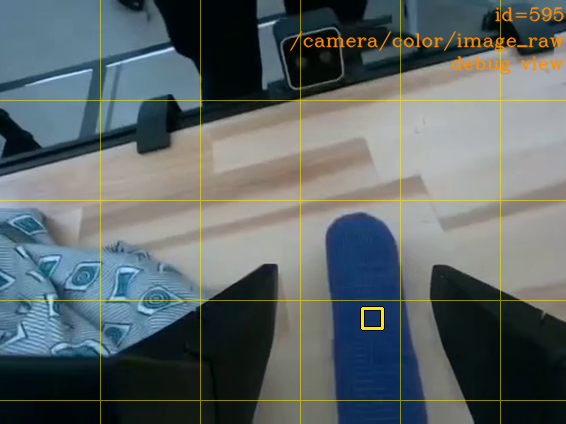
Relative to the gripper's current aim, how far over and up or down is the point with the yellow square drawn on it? right: 0.5 inches and down: 2.0 inches
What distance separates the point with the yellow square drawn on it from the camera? approx. 6.9 inches
